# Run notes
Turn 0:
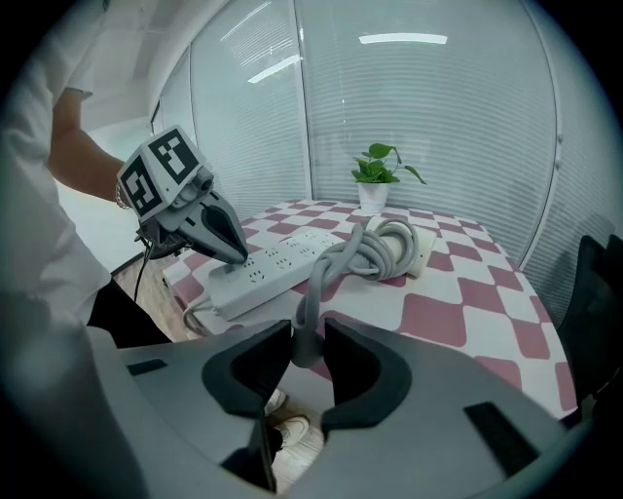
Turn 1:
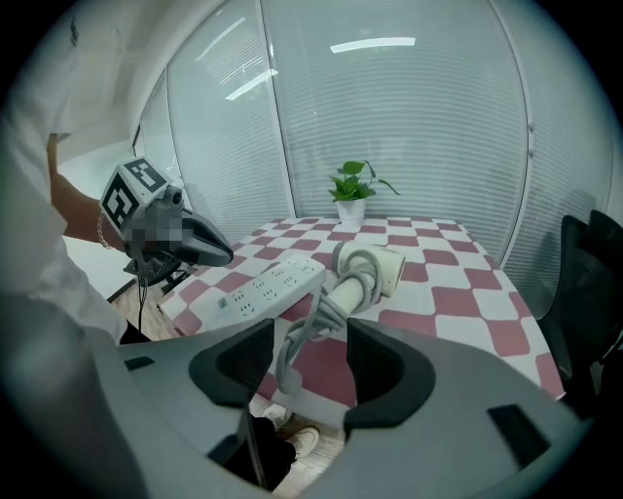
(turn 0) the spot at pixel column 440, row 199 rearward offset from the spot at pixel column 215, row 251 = 26.6 centimetres.
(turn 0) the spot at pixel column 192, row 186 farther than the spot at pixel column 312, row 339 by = 5.1 centimetres.
